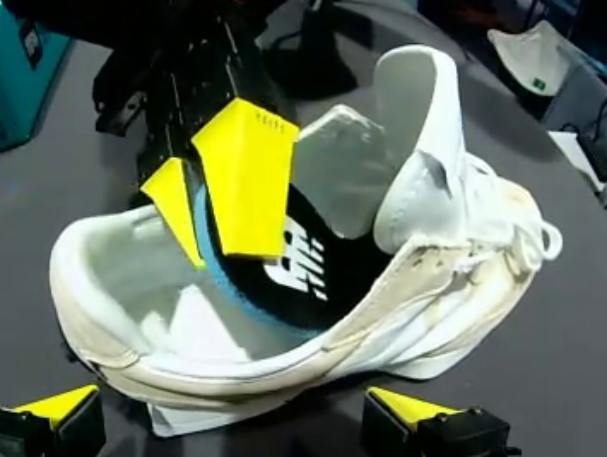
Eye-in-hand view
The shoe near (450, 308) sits 16 cm from the camera.
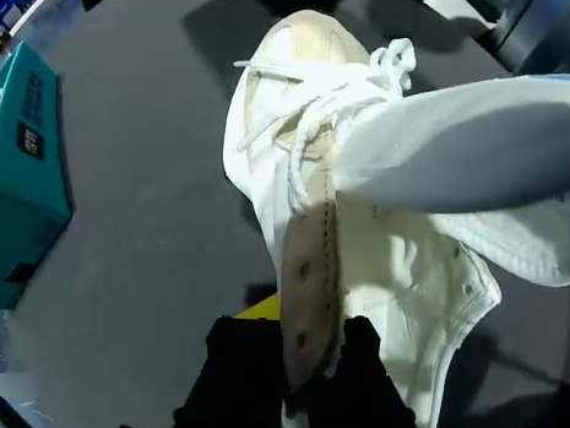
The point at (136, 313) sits 23 cm from the camera.
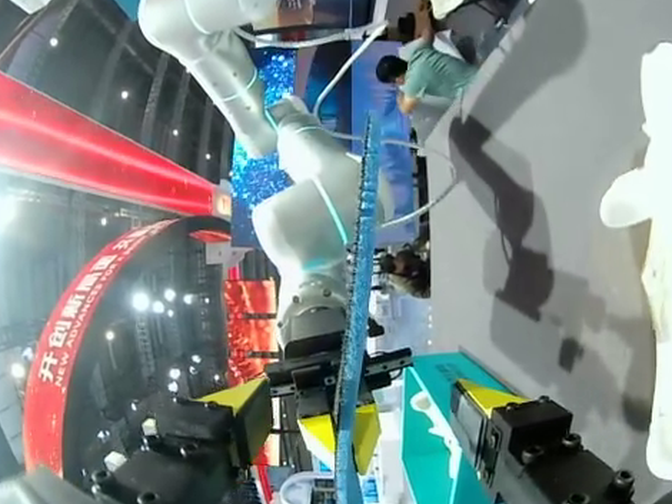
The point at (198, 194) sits 543 cm from the camera.
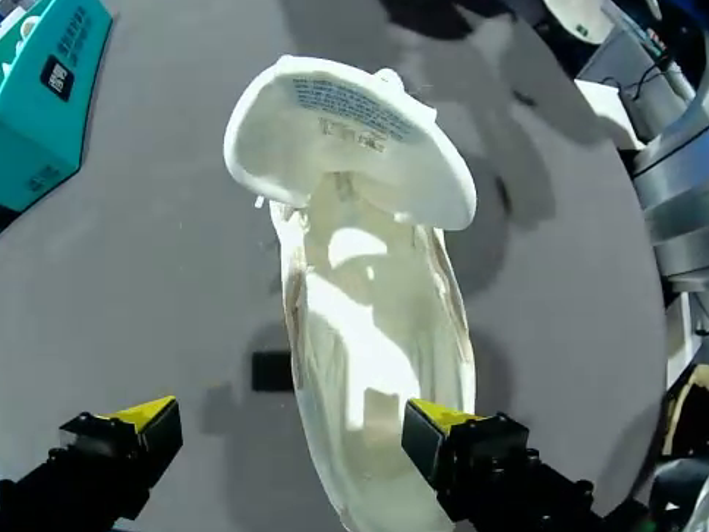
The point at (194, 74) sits 25 cm from the camera.
